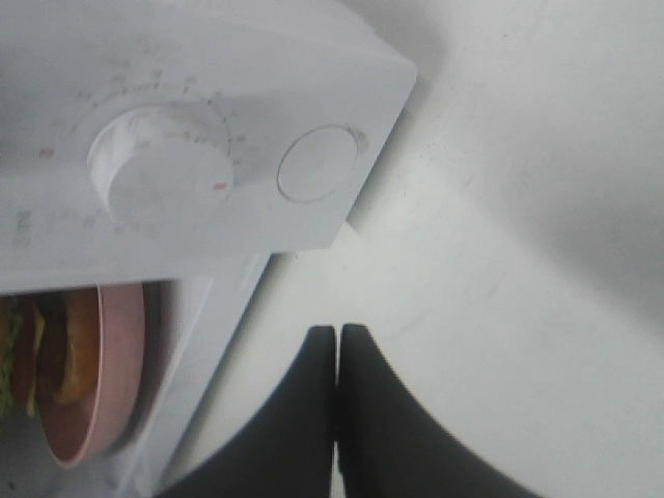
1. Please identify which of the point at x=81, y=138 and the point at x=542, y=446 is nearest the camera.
point at x=81, y=138
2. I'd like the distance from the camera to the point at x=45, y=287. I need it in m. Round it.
0.17
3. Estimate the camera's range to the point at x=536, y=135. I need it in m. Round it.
0.18
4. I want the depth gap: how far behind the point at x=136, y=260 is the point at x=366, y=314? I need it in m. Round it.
0.06
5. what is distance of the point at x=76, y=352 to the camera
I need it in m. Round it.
0.34
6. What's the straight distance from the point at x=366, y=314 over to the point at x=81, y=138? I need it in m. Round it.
0.15
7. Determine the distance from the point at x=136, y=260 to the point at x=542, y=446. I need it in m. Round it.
0.15
